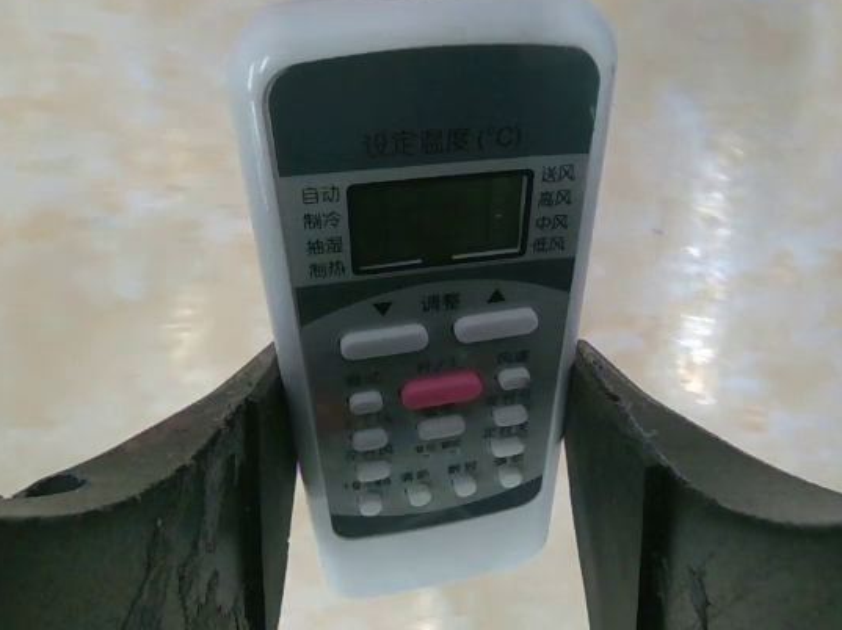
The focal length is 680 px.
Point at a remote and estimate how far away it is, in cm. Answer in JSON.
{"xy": [424, 90], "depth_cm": 8.8}
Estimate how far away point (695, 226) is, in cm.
20.4
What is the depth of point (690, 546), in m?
0.07
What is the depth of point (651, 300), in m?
0.21
